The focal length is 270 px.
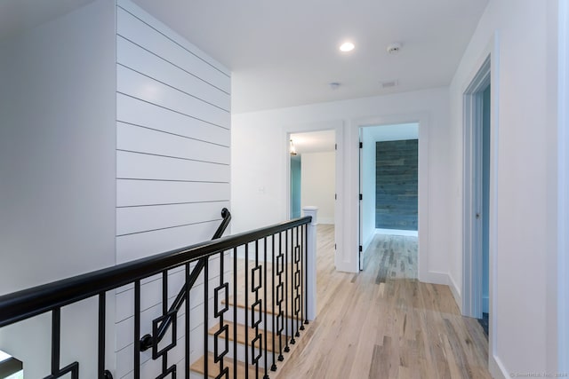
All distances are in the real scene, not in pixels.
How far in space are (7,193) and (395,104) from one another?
13.4 ft

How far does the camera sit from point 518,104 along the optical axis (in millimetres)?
1371

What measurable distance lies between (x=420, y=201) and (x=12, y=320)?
3719 mm

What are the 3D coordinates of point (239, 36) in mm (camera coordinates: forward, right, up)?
(2217, -374, 1275)

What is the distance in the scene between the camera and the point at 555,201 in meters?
1.05

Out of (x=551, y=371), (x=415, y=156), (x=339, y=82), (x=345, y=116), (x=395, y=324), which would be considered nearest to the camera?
(x=551, y=371)

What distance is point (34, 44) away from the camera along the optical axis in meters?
1.97

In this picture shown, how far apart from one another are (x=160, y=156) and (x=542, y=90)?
2218 millimetres

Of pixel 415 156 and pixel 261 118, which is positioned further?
pixel 415 156

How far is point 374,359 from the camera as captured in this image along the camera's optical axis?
1881 mm

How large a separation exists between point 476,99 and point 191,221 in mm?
2790

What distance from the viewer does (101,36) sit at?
1.73m

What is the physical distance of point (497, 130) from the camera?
1.65 metres

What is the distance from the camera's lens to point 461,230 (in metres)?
2.60

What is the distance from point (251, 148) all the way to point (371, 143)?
3.19m

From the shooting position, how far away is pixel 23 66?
2021 millimetres

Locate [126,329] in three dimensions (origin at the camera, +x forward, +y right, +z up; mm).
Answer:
(1735, -1030, -917)

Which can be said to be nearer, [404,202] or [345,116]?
[345,116]

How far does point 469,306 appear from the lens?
2.46 m

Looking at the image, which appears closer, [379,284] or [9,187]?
[9,187]

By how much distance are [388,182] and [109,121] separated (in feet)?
22.2

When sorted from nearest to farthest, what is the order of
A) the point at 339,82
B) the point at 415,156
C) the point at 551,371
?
the point at 551,371 < the point at 339,82 < the point at 415,156

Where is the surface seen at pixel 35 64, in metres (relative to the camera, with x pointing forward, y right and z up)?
(1.97, -1.85, 0.93)
